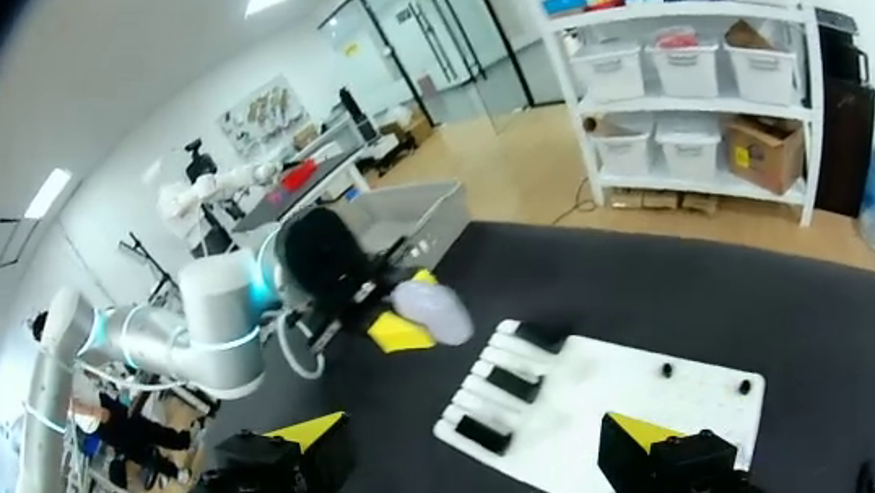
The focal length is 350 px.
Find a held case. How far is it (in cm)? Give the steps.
Position in the image: (430, 309)
Endpoints: (400, 283), (471, 335)
Apparent size = √((471 − 400)² + (335 − 283)²) = 88 px
Actual size ≈ 5.8 cm
Distance = focal length × actual size / apparent size = 350 × 5.8 / 88 = 23.1 cm
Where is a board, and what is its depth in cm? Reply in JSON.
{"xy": [670, 391], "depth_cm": 27.2}
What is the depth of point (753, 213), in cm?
127.0
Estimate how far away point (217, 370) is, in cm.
30.4
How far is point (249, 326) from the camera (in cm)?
33.7
